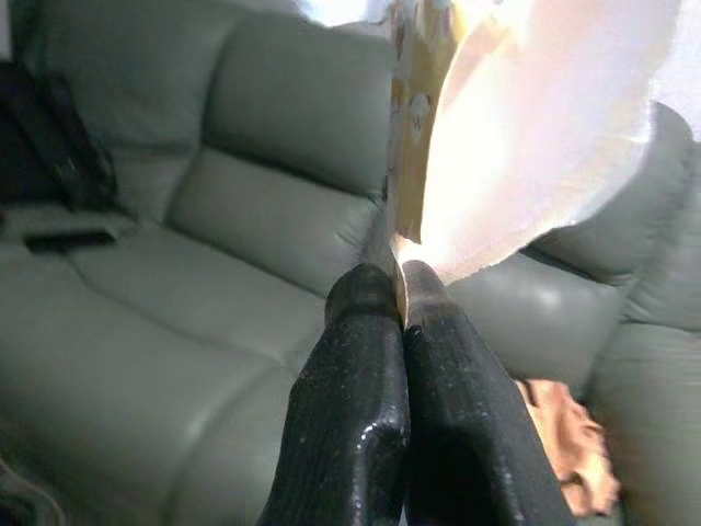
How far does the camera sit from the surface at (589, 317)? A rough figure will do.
84 cm
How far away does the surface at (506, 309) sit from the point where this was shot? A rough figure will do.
86 cm
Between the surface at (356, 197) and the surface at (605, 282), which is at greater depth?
The surface at (356, 197)
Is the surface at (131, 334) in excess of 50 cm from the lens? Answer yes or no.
Yes
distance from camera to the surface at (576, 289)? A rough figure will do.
85 cm
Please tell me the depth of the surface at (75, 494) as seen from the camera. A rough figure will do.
75 cm
